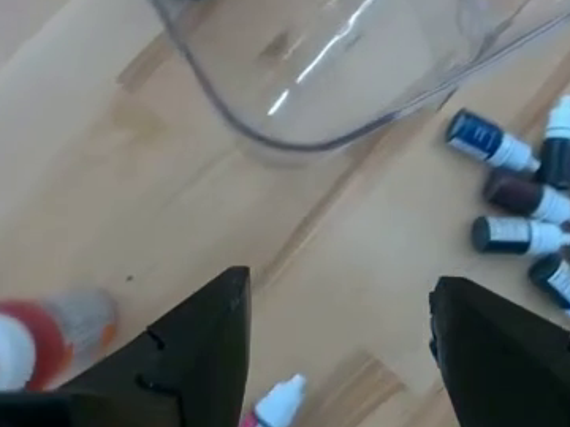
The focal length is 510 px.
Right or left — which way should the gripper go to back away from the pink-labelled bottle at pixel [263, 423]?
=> right
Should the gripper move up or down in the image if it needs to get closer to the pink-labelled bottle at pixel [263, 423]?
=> down
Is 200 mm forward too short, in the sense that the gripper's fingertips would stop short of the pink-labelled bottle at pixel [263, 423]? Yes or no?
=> No.
